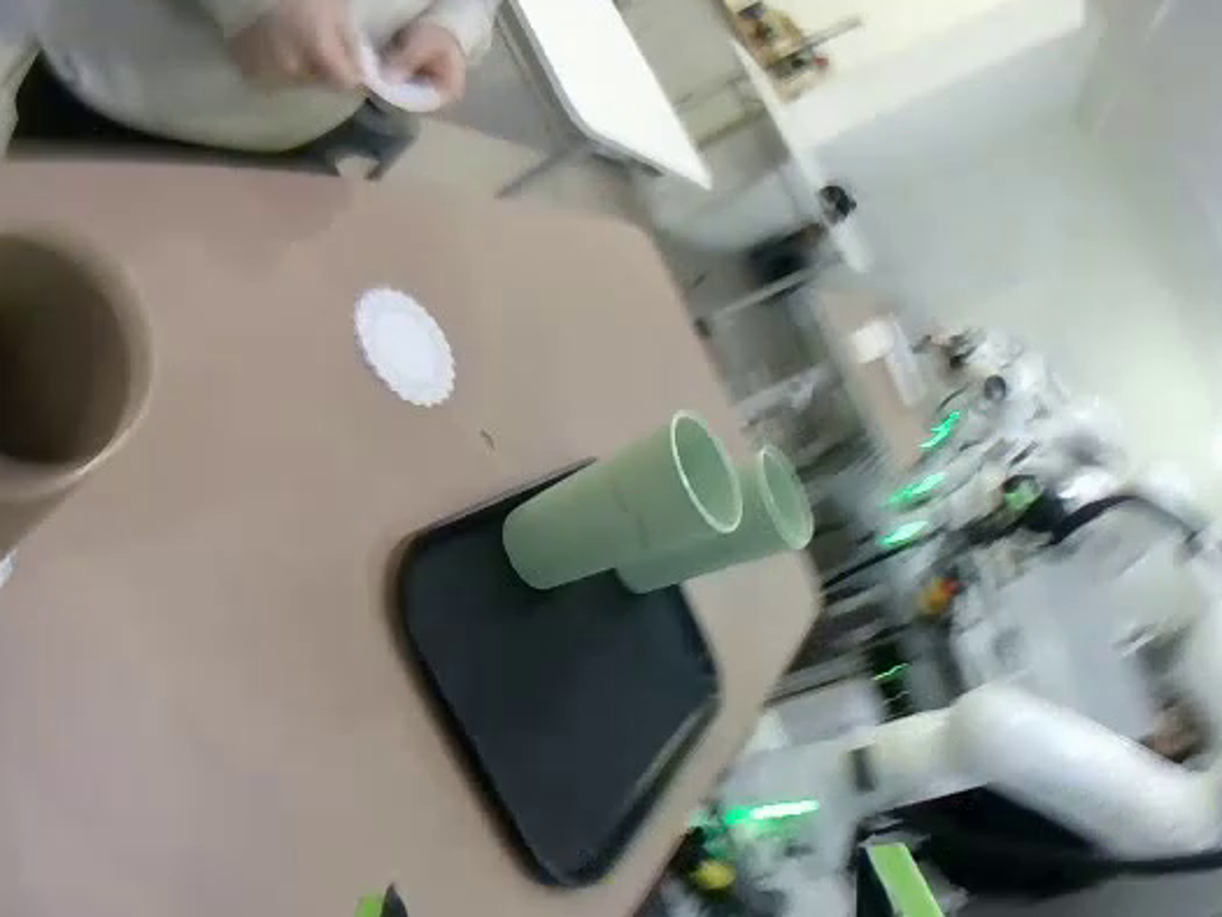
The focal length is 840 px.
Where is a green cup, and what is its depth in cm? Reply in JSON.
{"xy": [659, 496], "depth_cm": 53.8}
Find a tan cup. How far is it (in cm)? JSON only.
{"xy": [29, 345], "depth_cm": 21.9}
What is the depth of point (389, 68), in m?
0.55
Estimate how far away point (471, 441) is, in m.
0.59
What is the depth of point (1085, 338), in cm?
390.8
